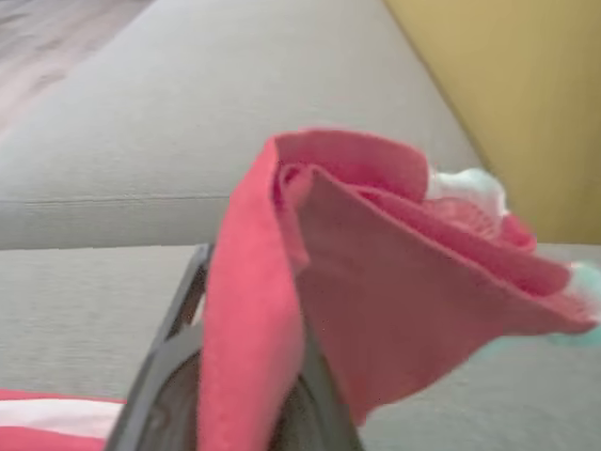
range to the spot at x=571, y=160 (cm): 46.8
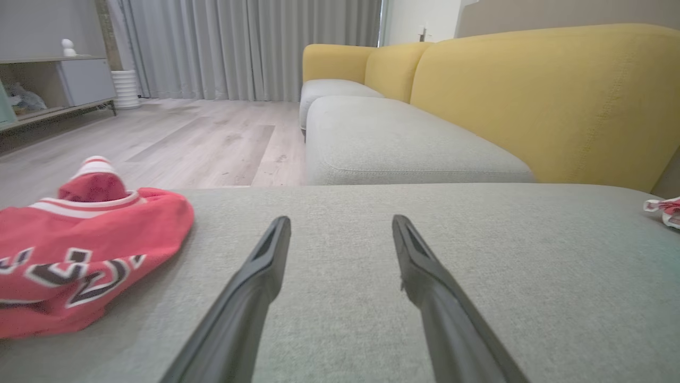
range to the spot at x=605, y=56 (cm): 52.7
